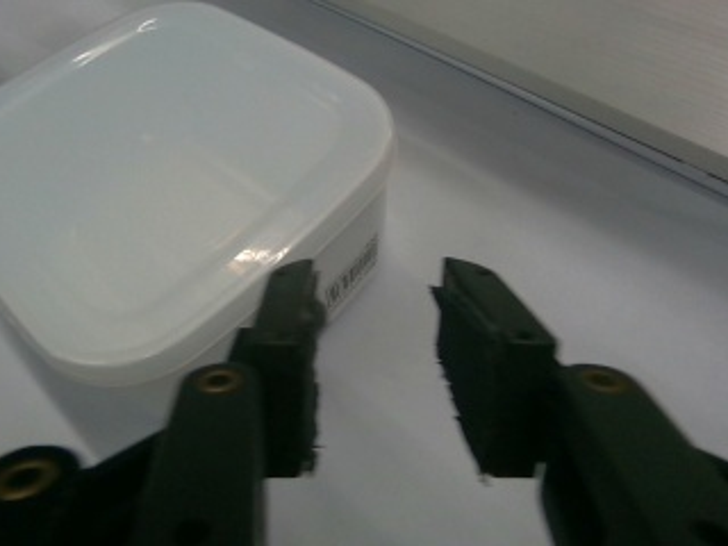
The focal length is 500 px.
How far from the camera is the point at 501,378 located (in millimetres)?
75

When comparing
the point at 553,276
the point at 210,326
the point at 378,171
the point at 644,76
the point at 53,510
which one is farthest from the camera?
the point at 644,76

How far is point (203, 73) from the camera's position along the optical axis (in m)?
0.15

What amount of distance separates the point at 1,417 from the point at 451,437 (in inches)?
6.14

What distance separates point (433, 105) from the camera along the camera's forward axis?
23.3 centimetres

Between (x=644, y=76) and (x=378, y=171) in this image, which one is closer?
(x=378, y=171)

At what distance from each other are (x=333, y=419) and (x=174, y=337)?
6.8 cm

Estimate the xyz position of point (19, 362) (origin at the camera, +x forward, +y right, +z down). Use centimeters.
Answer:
(17.7, -12.9, 3.4)

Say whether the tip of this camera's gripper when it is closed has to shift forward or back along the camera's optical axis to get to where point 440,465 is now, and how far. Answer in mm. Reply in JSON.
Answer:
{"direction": "forward", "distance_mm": 40}

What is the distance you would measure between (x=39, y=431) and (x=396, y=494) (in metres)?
0.12

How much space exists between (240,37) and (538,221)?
0.419ft

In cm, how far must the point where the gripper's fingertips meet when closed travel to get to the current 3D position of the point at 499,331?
4.0

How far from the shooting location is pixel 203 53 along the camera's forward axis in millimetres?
158

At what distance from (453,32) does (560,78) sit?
5.6 cm

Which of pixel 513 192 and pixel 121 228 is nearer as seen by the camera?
pixel 121 228

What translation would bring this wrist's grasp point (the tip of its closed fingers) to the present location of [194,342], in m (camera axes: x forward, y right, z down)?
(0.002, -0.042, 0.010)

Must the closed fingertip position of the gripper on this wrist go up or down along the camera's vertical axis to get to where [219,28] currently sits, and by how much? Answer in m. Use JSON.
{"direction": "up", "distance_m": 0.088}

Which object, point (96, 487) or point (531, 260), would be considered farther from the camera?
point (531, 260)

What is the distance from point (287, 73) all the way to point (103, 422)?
13.1cm

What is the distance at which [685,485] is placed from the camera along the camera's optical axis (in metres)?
0.05

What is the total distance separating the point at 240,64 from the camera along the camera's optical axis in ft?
0.51

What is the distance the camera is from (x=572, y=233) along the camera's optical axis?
19.3 cm

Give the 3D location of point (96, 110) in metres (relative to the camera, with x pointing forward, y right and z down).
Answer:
(0.148, -0.083, -0.051)

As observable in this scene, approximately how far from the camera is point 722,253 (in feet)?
0.61

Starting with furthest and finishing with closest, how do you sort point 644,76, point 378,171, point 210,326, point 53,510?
point 644,76 → point 378,171 → point 210,326 → point 53,510

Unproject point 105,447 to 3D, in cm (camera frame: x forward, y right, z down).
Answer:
(16.0, -8.6, 5.8)

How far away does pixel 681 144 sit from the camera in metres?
0.20
